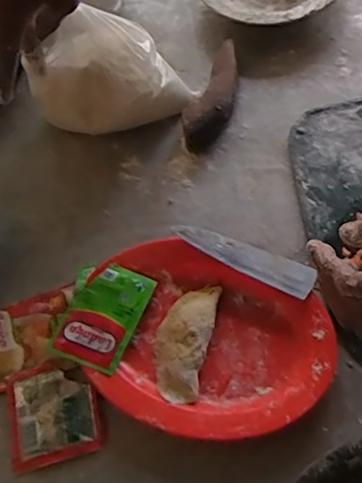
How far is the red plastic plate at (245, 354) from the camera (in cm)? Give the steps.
Opposite edges: (83, 369), (336, 369)
Physical size ≈ 22.0 cm
Size in the image = 336 − 83 = 253 px
Focal length ≈ 520 px
Depth = focal length × physical size ÷ size in the image = 520 × 22.0 ÷ 253 = 45.2 cm
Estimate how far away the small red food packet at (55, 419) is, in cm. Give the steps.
Opposite edges: (46, 364), (46, 467)
Physical size ≈ 8.7 cm
Size in the image = 467 − 364 = 103 px
Depth = focal length × physical size ÷ size in the image = 520 × 8.7 ÷ 103 = 43.9 cm
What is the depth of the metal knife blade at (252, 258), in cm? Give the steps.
Opposite edges: (170, 227), (313, 288)
Physical size ≈ 14.4 cm
Size in the image = √((313 − 170)² + (288 − 227)²) = 155 px
Depth = focal length × physical size ÷ size in the image = 520 × 14.4 ÷ 155 = 48.3 cm
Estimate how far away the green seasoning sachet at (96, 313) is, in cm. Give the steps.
Opposite edges: (124, 267), (80, 365)
Physical size ≈ 9.6 cm
Size in the image = √((124 − 80)² + (365 − 267)²) = 107 px
Depth = focal length × physical size ÷ size in the image = 520 × 9.6 ÷ 107 = 46.7 cm
